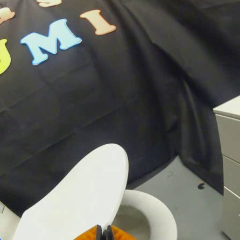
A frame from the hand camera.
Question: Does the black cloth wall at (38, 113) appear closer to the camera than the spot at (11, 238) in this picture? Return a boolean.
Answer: False

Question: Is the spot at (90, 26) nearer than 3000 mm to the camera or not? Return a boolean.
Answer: True

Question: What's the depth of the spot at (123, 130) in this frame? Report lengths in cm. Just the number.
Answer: 112.4

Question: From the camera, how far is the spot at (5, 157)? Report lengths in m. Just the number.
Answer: 0.899

